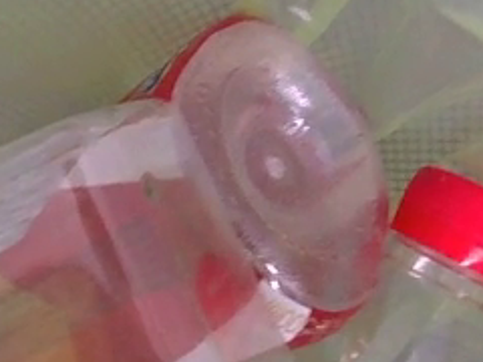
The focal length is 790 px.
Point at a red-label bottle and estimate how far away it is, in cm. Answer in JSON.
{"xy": [264, 165], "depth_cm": 17.2}
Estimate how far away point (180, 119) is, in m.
0.16
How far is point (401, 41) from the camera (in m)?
0.17
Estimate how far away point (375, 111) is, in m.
0.19
